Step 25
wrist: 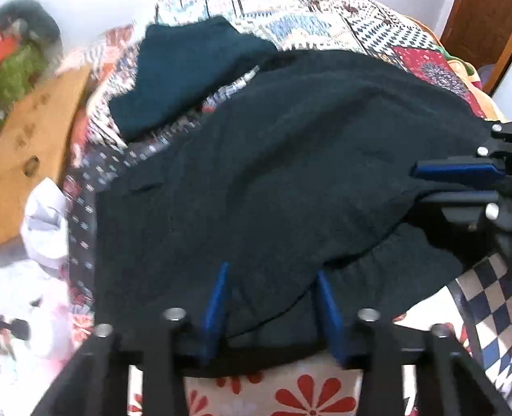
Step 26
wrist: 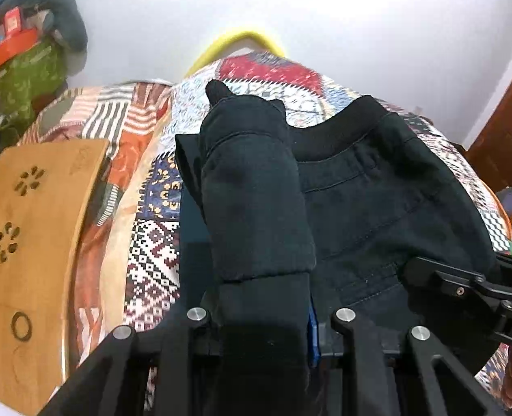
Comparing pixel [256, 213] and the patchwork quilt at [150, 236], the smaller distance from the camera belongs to pixel [256, 213].
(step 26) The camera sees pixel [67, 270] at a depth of 26.8cm.
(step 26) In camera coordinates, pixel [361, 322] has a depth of 7.0cm.
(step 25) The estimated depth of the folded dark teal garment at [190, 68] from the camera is 33.3cm.
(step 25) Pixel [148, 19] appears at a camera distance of 47.9cm.
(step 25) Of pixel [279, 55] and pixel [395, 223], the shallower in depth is pixel [395, 223].
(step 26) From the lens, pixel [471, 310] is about 9.9cm away.
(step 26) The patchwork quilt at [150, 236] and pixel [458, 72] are 209.4cm apart.
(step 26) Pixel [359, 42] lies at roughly 107.4cm from the camera.
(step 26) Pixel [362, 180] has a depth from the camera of 18.0cm.
